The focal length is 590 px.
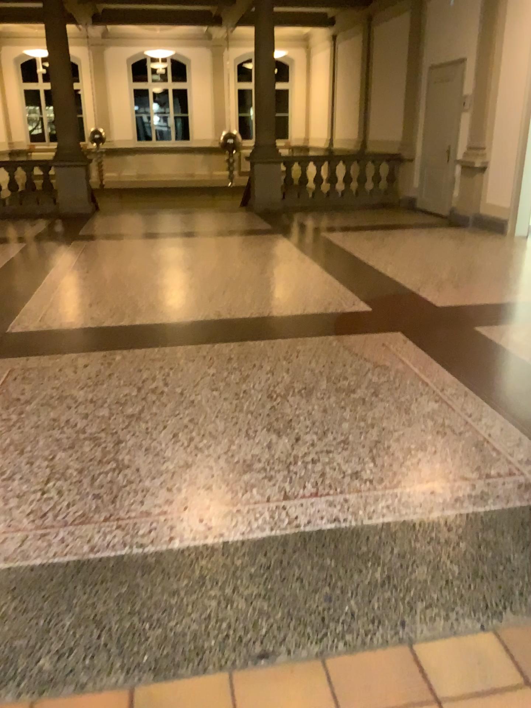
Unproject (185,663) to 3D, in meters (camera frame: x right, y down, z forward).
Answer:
(-0.21, 0.86, 1.59)

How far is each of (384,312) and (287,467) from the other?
2.34 meters

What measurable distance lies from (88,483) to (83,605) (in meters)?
0.68

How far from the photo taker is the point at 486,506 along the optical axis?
2225 millimetres

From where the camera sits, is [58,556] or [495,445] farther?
[495,445]

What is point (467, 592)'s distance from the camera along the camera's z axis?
182 cm

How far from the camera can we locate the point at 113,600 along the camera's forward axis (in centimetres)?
180

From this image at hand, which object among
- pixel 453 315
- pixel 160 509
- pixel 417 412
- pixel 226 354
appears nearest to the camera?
pixel 160 509

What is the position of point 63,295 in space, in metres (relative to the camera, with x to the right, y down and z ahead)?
(-1.66, -0.42, 4.90)

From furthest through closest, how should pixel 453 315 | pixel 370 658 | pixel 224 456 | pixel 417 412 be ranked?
pixel 453 315 → pixel 417 412 → pixel 224 456 → pixel 370 658

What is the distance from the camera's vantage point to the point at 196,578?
1.89m

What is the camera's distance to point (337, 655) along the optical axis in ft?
5.28

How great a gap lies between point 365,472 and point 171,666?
1146 mm

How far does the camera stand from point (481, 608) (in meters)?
1.76

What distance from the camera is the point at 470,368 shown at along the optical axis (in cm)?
349

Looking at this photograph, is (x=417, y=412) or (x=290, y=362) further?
(x=290, y=362)

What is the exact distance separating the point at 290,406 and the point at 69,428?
3.61ft

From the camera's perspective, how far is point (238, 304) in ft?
15.8

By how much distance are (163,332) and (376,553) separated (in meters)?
2.47

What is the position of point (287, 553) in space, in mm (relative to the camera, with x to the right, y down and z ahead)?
(79, 702, 2004)

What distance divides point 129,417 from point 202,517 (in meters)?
0.92

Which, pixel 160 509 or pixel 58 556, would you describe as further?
pixel 160 509

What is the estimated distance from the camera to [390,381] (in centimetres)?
334
